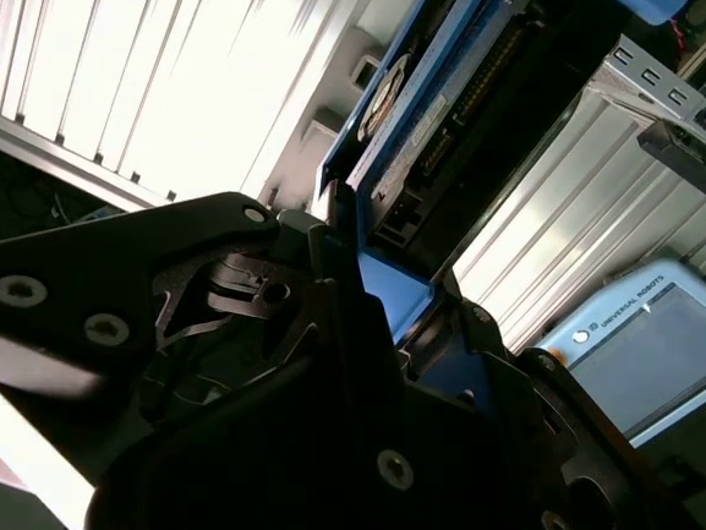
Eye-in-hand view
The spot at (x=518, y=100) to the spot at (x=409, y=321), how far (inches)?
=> 2.5in
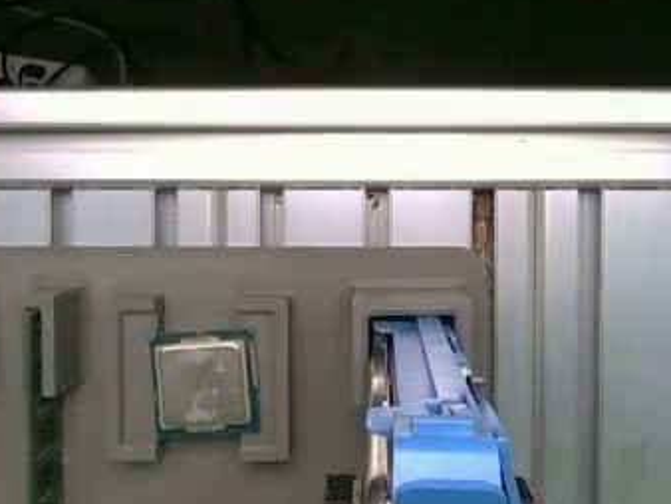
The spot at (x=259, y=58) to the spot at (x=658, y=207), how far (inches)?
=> 35.5in
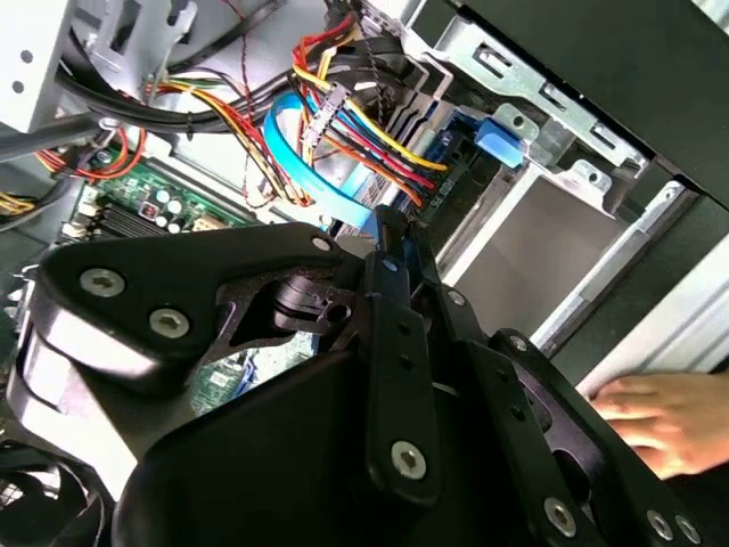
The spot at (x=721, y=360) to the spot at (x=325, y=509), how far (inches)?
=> 18.5in
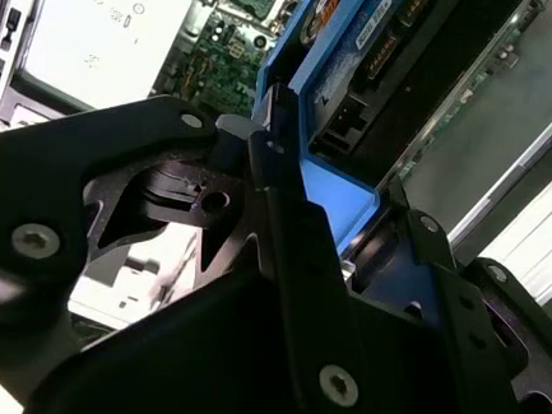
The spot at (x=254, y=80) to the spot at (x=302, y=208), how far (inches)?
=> 15.0in
